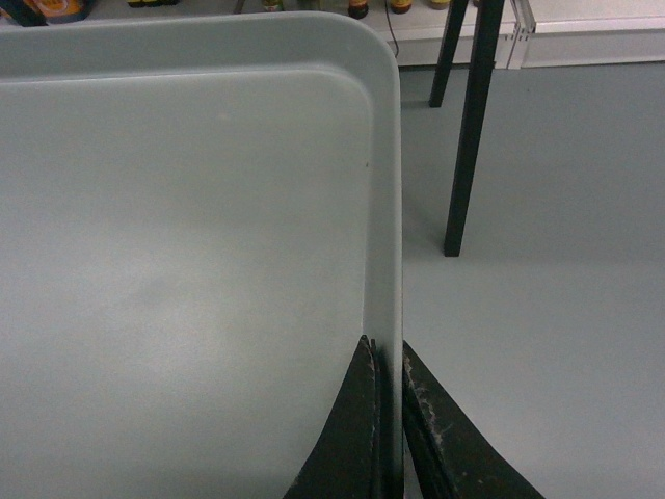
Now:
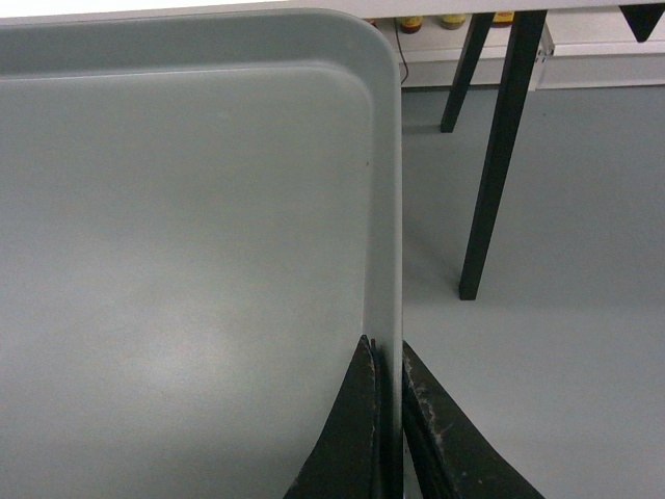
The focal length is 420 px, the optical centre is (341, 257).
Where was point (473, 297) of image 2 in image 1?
[456, 254]
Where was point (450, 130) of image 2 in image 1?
[438, 105]
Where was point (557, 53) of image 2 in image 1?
[538, 31]
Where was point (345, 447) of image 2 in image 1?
on the gripper
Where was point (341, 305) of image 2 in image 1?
moved
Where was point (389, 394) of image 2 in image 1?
on the gripper
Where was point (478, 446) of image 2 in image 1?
on the gripper
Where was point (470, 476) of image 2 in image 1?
on the gripper
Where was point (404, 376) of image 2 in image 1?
on the gripper
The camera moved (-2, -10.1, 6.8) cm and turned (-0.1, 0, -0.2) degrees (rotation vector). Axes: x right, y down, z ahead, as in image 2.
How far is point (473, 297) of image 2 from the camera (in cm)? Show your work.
Same point in image 1: (456, 254)
Lens distortion: small
Without the rotation = (456, 254) rotated by (0.1, 0, 0.2) degrees = (456, 254)
Shift in y = 254 − 297 = -43 px
Pixels from centre = 254 − 257 = -3 px
Depth = (focal length × move down − pixels from centre × move ahead) ÷ shift = (420 × (-10.1) − (-3) × 6.8) ÷ (-43) = (-4242 − (-20.4)) ÷ (-43) = -4221.6 ÷ (-43) = 98.2 cm
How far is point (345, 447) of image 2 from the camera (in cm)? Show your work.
Same point in image 1: it moves with the camera, so can't triangulate
Depth ≈ 6.5 cm
